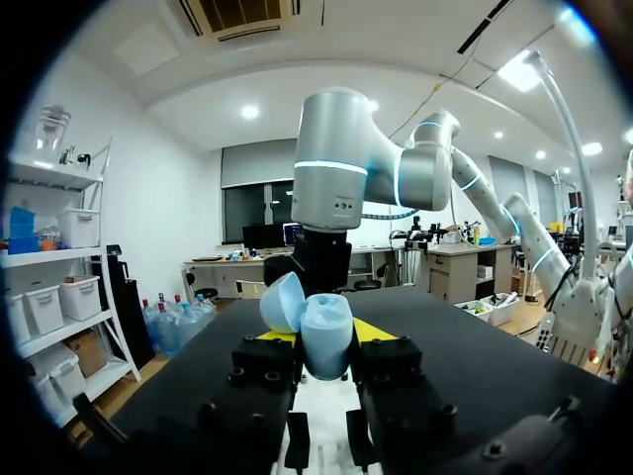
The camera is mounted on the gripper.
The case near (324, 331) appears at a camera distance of 8.9 cm.
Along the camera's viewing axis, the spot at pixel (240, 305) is 63.8 cm out.
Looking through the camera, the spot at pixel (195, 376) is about 24.1 cm away.
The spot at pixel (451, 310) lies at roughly 45.3 cm from the camera.
